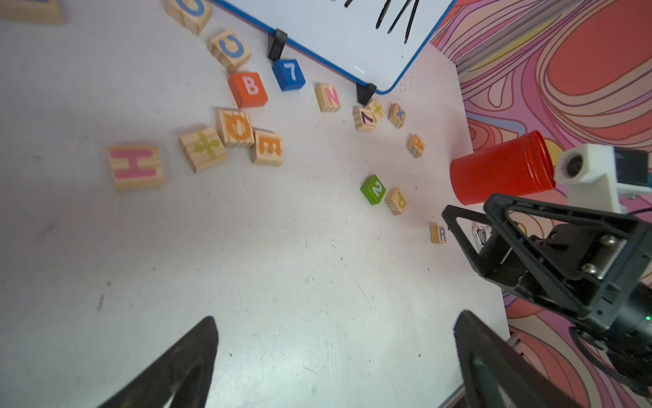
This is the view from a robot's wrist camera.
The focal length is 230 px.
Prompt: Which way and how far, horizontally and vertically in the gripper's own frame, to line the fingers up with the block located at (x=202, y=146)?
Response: 10.7 centimeters to the left and 3.8 centimeters up

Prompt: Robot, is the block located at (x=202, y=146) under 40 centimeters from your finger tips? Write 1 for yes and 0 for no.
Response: 1

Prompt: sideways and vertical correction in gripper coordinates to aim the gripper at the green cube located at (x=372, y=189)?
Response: 6.5 centimeters to the right and 4.4 centimeters down

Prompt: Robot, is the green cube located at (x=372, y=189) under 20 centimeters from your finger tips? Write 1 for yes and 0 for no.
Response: 0

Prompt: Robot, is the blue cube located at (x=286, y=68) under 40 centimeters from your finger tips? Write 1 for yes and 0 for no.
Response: 1

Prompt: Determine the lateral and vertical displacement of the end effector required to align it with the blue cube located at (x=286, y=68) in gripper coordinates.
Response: 4.7 centimeters to the left and 9.6 centimeters up

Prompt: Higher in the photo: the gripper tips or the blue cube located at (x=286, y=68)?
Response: the blue cube located at (x=286, y=68)

